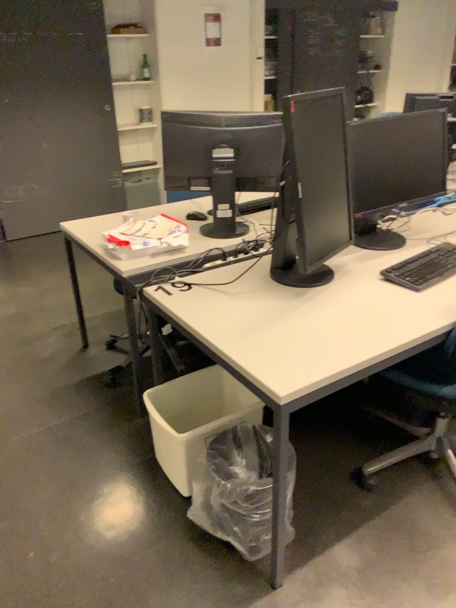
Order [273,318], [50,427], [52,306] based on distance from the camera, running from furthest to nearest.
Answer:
1. [52,306]
2. [50,427]
3. [273,318]

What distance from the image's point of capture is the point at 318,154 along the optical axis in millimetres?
1724

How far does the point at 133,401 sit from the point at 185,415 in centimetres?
46

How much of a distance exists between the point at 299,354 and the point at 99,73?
4.09 meters

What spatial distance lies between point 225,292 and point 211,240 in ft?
1.87

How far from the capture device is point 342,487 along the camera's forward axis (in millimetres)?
1911

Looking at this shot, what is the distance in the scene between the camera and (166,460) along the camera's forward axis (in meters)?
1.86

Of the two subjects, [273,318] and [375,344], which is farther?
[273,318]

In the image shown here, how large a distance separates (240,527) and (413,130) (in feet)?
5.50

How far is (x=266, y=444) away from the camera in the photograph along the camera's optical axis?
1805mm

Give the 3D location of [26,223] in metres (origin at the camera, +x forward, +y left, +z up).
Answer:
(4.58, 1.83, 0.68)

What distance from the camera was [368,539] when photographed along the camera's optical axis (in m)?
1.70

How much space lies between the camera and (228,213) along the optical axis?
2.45 m

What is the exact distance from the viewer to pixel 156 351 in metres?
2.27

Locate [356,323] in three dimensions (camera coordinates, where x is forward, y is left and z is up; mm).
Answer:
(1576, -405, -80)

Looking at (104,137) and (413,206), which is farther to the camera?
(104,137)

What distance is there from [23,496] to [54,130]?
3488mm

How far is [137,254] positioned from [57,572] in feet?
3.86

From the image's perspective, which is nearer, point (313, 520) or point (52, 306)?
point (313, 520)

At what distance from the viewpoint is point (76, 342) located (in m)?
2.93

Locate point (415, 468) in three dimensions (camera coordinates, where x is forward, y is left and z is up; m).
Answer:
(2.00, -0.75, -0.68)

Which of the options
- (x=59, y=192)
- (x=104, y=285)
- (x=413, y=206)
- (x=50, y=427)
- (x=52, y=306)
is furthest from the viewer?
(x=59, y=192)

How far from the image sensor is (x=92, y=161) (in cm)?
484
